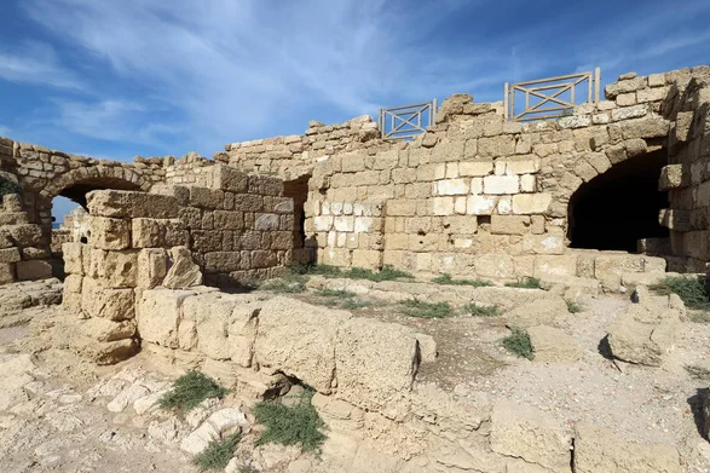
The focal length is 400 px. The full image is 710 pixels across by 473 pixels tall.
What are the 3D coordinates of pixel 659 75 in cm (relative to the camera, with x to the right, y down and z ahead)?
(542, -286, 707)

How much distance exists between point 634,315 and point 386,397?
8.57ft

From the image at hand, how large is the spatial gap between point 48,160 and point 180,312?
11.3m

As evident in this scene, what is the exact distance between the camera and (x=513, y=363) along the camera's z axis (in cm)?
334

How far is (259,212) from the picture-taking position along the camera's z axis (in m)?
7.62

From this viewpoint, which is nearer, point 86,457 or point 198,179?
point 86,457

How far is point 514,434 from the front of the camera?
8.04 feet

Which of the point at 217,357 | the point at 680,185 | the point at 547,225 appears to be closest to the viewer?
the point at 217,357

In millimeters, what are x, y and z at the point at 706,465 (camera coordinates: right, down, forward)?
(1823, 1184, 2063)

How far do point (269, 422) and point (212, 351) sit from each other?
1002mm

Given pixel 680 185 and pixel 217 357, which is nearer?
pixel 217 357

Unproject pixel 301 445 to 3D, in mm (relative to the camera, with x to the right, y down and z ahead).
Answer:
(-437, 1716, 3242)

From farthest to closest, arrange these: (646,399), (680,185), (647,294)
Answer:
(680,185) → (647,294) → (646,399)

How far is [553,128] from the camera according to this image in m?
7.40

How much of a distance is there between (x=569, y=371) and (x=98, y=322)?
4.90 m

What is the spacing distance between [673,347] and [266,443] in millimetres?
3367

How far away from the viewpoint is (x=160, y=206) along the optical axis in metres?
5.18

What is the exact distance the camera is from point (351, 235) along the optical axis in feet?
29.2

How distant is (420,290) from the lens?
6.26 metres

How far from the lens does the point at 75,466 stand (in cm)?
319

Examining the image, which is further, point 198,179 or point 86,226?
point 198,179

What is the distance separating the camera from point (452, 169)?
26.5 ft

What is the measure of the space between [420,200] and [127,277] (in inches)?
225
